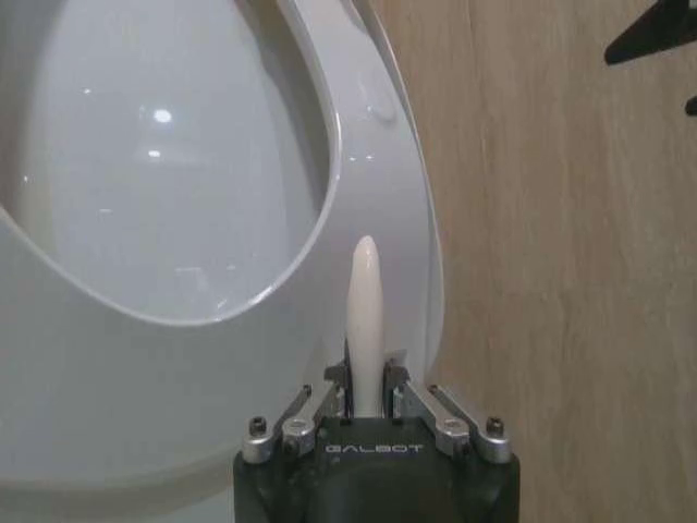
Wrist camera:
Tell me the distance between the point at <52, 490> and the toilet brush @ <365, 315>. 0.151 metres.
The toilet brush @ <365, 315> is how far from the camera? 0.184 metres.
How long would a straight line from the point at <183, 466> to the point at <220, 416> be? 0.025 metres.
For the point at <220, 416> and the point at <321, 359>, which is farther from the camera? The point at <321, 359>.
